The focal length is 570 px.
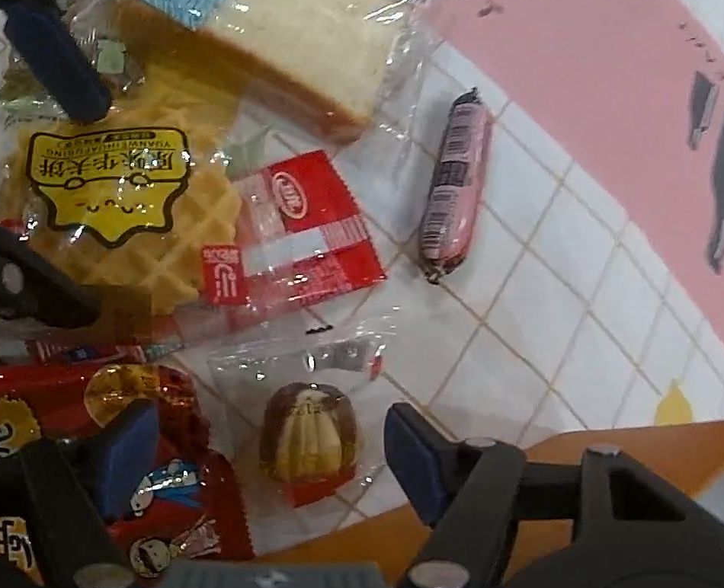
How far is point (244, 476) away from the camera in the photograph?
196 mm

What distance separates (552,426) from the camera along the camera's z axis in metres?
0.251

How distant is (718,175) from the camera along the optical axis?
361 mm

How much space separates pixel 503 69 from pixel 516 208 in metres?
0.085

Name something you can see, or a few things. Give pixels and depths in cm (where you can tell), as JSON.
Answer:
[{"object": "small wrapped cake", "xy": [309, 439], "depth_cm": 18.2}, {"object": "orange box", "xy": [664, 465]}, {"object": "red snack bag", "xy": [61, 409], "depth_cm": 14.8}]

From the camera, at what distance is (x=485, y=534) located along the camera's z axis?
0.069 metres

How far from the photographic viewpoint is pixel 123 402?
0.161 metres

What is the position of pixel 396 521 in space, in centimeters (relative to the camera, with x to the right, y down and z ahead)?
(1.5, 8.3, 19.8)

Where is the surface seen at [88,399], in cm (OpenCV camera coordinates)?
(-8.1, 3.2, 15.5)

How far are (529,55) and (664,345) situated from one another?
18.3cm

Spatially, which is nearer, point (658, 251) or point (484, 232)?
point (484, 232)

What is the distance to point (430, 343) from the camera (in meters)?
0.236

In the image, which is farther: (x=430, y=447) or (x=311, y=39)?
(x=311, y=39)

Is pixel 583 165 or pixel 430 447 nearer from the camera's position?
pixel 430 447

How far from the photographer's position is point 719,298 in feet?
1.069

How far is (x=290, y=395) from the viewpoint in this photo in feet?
0.624

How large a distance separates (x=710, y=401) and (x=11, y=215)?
0.373 m

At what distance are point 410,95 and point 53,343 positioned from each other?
193 mm
